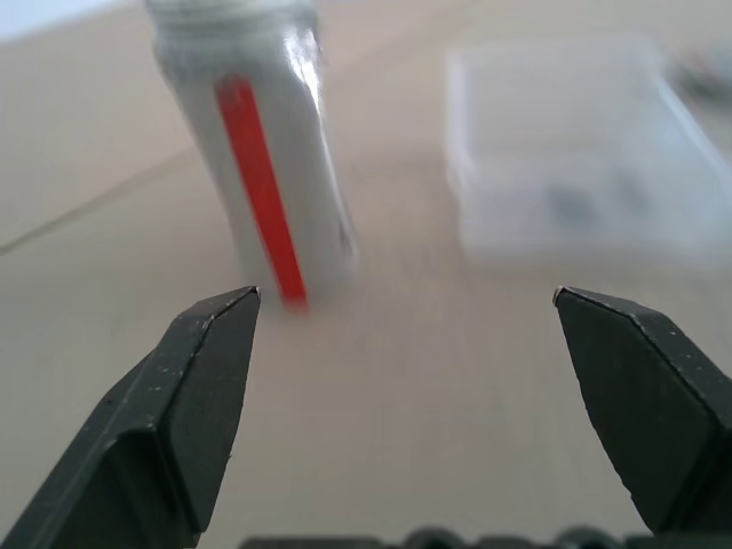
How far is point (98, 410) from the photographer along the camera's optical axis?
0.062 meters

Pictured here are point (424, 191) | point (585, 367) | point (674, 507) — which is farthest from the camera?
point (424, 191)

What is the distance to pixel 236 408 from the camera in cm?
8.1

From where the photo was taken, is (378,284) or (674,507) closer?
(674,507)

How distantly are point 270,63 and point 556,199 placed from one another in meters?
0.142

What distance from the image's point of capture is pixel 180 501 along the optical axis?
6.4 cm

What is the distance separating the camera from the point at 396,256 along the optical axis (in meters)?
0.196

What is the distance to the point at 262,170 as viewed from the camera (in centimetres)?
14.6

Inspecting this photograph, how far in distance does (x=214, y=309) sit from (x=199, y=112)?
3.15 inches

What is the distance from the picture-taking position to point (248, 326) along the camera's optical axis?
91mm

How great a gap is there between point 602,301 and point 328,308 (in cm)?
11.3

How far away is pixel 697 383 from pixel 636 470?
0.020 metres

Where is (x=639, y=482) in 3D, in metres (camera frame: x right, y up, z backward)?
(0.045, -0.034, -0.073)

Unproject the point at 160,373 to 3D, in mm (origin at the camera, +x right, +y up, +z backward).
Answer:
(-30, -14, -65)

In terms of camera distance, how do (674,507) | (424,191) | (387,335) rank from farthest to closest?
(424,191) → (387,335) → (674,507)

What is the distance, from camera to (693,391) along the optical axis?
0.063m

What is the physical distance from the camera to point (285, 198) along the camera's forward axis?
0.511 feet

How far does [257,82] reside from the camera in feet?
0.415

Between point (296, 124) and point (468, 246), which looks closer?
point (296, 124)

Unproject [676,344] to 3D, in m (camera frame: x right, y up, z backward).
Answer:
(0.049, -0.011, -0.071)

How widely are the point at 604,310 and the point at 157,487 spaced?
0.081 m

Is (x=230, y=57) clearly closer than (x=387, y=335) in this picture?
Yes

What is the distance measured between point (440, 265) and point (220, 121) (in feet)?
0.334
